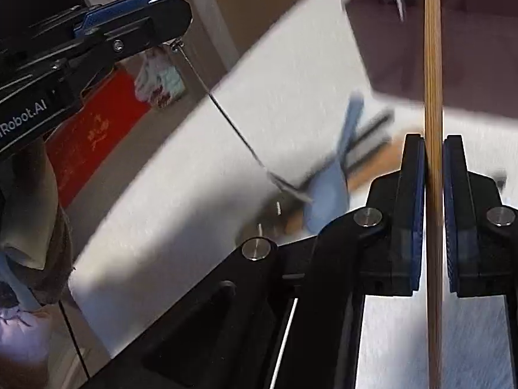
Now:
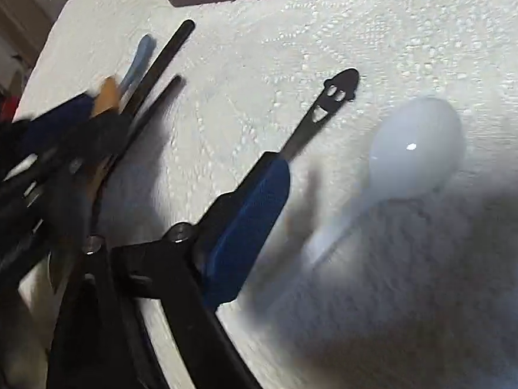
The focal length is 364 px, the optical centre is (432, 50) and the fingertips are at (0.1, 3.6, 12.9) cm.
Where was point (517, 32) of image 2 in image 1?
out of view
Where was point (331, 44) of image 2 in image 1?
[491, 155]
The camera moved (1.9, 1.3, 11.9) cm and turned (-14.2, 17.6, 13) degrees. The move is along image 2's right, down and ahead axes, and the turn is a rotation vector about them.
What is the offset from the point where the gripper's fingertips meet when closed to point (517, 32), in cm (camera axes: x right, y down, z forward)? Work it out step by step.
Match in image 1: out of view, so can't triangulate
Depth ≈ 17.2 cm
Right of the camera = (x − centre x) × depth / focal length = (517 − 432) × 17.2 / 364 = 4.0 cm
Down from the camera = (y − centre y) × depth / focal length = (32 − 50) × 17.2 / 364 = -0.9 cm
Offset = (right, down, depth) − fingertips = (4.0, -0.9, 17.2) − (0.1, 3.6, 12.9) = (3.9, -4.5, 4.3) cm
Between the fingers? no
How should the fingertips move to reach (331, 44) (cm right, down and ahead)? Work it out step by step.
Match in image 1: (491, 155)
Lens distortion: too large to triangulate
Depth ≈ 17.6 cm
Right of the camera = (x − centre x) × depth / focal length = (331 − 432) × 17.6 / 364 = -4.9 cm
Down from the camera = (y − centre y) × depth / focal length = (44 − 50) × 17.6 / 364 = -0.3 cm
Offset = (right, down, depth) − fingertips = (-4.9, -0.3, 17.6) − (0.1, 3.6, 12.9) = (-5.0, -3.9, 4.7) cm
Between the fingers? no
